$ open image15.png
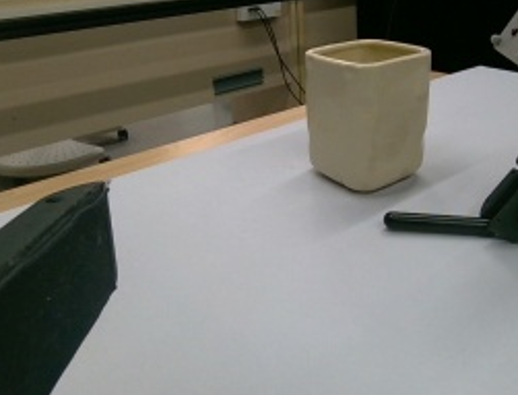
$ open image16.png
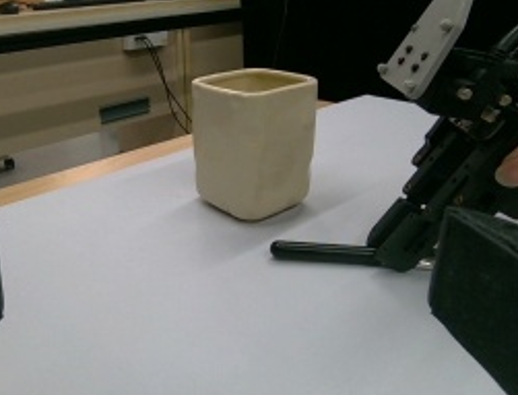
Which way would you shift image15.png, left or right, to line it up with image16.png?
left
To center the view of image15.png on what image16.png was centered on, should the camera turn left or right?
right
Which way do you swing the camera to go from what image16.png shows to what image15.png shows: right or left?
left
